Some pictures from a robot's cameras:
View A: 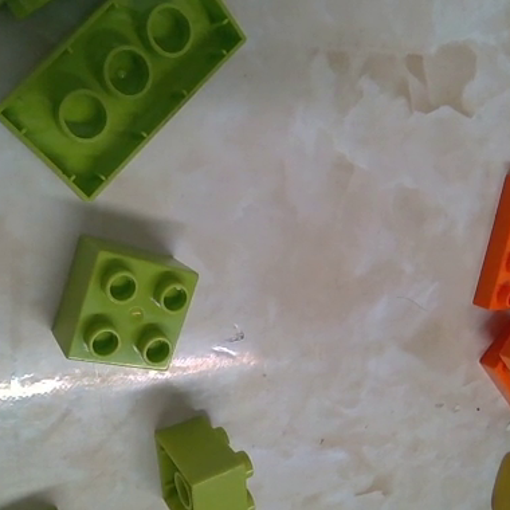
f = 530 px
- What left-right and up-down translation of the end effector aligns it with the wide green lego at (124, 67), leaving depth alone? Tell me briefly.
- Just 2.9 centimetres left and 6.2 centimetres up.
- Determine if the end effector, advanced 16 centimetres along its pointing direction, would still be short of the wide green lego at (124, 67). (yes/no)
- no
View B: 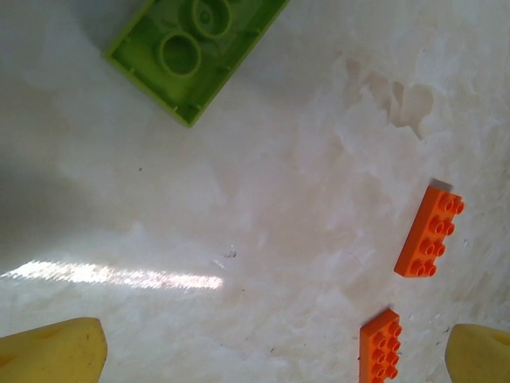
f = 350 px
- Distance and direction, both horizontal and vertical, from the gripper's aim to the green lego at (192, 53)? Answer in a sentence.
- Adjust 2.6 centimetres left and 7.0 centimetres up.
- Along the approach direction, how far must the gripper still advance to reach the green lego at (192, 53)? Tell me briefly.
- 4.7 centimetres more.
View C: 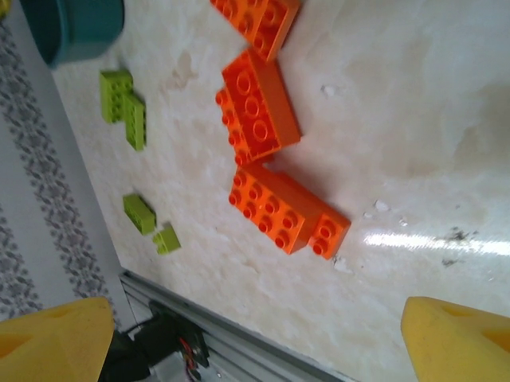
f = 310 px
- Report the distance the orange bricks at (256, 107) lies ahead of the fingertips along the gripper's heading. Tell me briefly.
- 13.5 centimetres ahead.
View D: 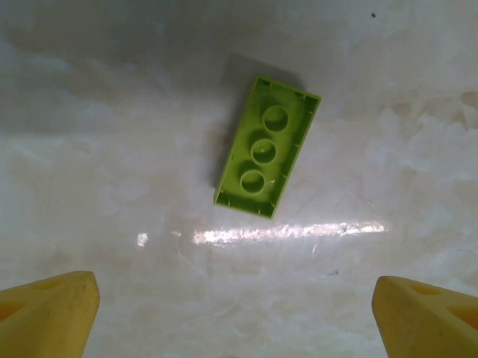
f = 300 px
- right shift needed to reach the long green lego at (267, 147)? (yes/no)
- yes
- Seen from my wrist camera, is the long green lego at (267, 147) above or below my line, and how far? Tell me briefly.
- Just 2.4 centimetres up.
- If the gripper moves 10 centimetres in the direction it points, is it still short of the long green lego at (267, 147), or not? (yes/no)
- no
